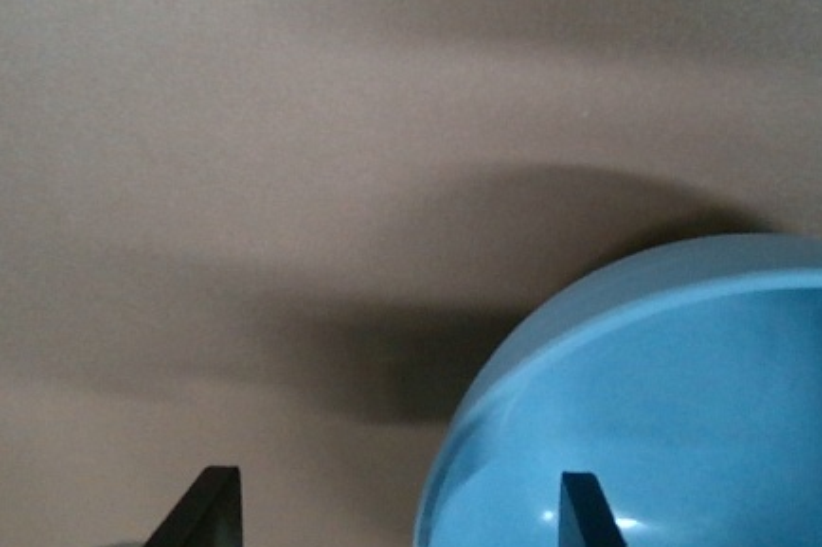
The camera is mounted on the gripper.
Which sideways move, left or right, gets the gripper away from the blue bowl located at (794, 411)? Left.
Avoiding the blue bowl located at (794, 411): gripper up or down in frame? Down.
